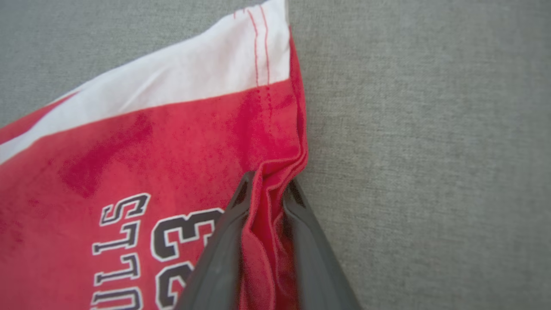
Say the depth of pixel (x=45, y=38).
(1) 13 cm
(2) 19 cm
(3) 27 cm
(1) 13 cm
